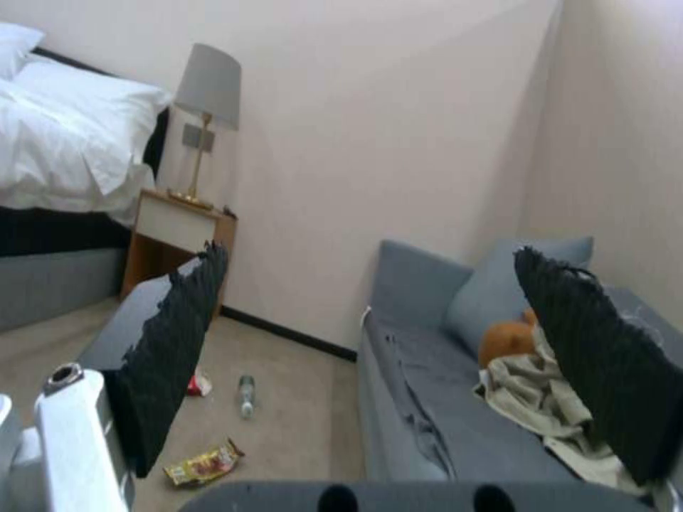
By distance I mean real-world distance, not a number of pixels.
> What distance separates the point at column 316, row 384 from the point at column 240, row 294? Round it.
approx 70 cm
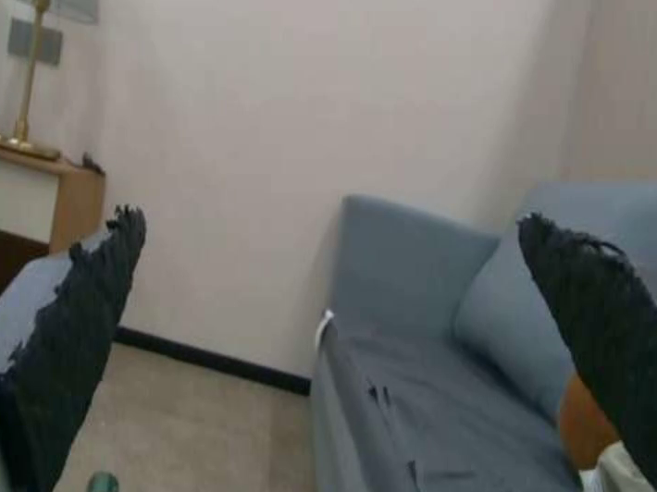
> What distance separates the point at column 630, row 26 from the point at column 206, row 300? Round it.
approx 155 cm
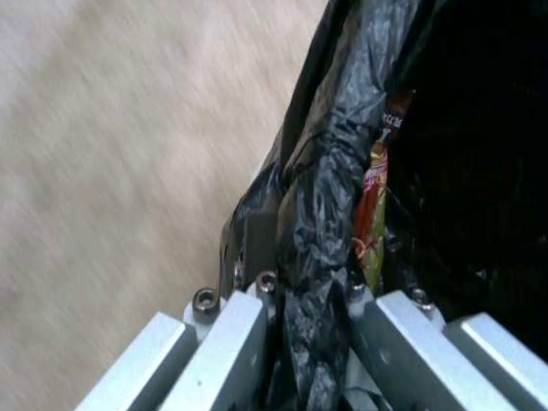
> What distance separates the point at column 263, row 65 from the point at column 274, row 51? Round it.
approx 5 cm
